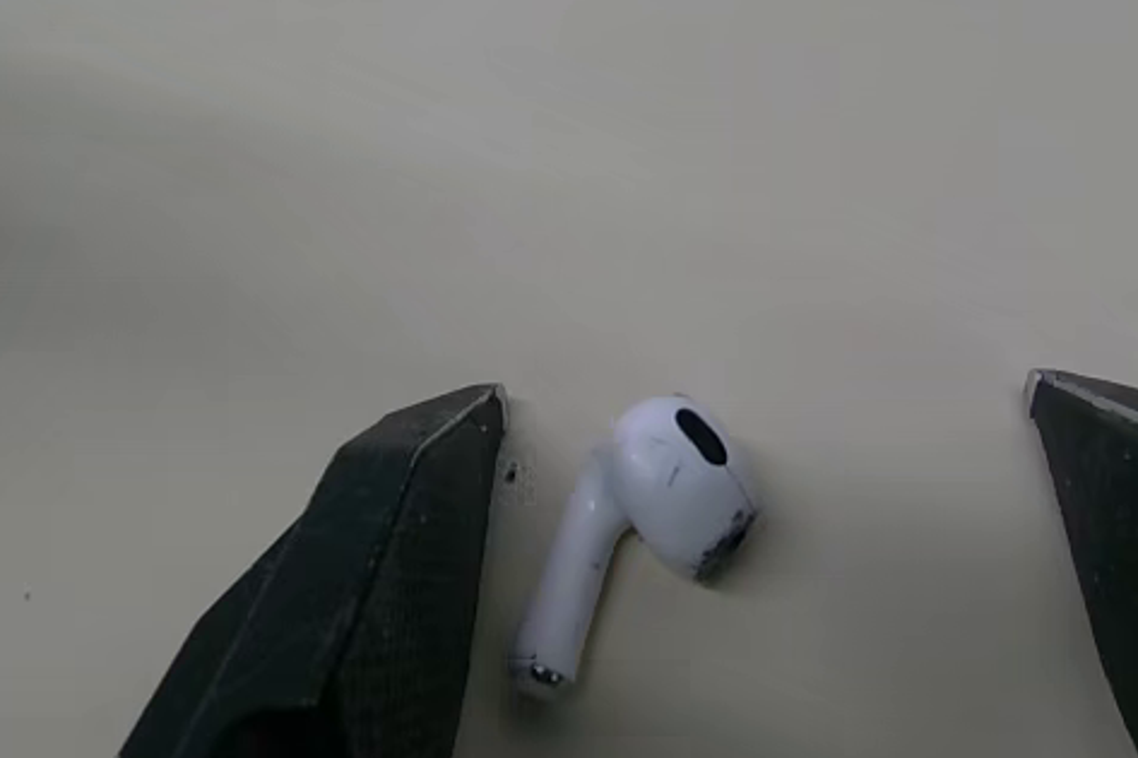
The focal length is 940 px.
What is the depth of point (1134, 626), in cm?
7.6
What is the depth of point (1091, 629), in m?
0.089
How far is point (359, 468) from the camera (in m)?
0.075
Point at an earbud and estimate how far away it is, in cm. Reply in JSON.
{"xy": [667, 480], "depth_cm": 9.1}
